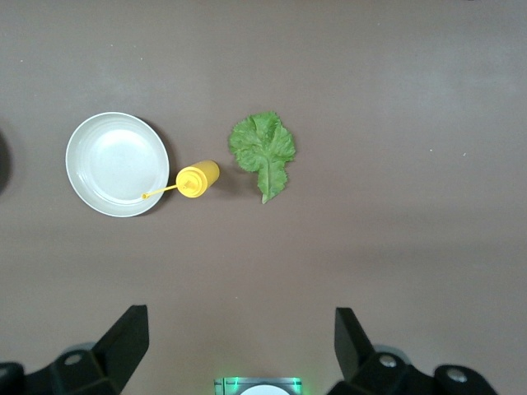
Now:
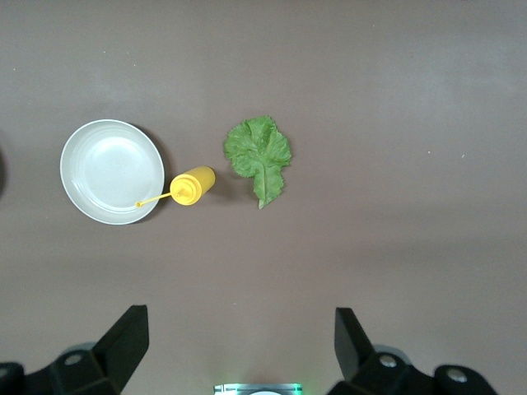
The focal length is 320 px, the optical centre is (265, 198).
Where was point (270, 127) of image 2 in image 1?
[275, 122]
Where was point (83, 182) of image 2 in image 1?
[88, 174]
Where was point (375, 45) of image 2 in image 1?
[379, 44]
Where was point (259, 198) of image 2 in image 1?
[263, 193]
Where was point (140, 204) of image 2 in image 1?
[146, 196]
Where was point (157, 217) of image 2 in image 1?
[162, 210]
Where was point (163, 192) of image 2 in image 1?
[168, 184]
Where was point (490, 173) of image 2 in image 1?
[490, 172]
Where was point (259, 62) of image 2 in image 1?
[265, 58]
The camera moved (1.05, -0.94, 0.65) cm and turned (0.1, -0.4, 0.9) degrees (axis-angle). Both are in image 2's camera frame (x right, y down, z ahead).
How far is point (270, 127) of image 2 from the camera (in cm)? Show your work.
Match in image 1: (275, 122)
Lens distortion: small
Corrected for the turn = (275, 122) rotated by (-0.1, 0.4, -0.9) degrees = (276, 122)
Parallax in x = 276 − 270 = 6 px, too small to triangulate
Depth by eye ≈ 58.7 cm
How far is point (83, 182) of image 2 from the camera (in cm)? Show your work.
Match in image 1: (88, 174)
Lens distortion: small
Corrected for the turn = (88, 174) rotated by (-0.1, 0.4, -0.9) degrees = (91, 177)
Parallax in x = 91 − 83 = 8 px, too small to triangulate
Depth by eye ≈ 61.6 cm
